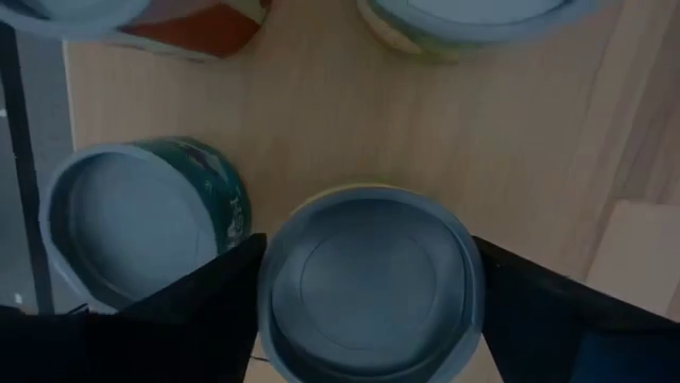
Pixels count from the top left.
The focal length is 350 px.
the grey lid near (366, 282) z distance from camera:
10.2 cm.
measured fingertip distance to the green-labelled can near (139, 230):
8.2 cm.
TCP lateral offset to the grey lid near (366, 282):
0.3 cm left.
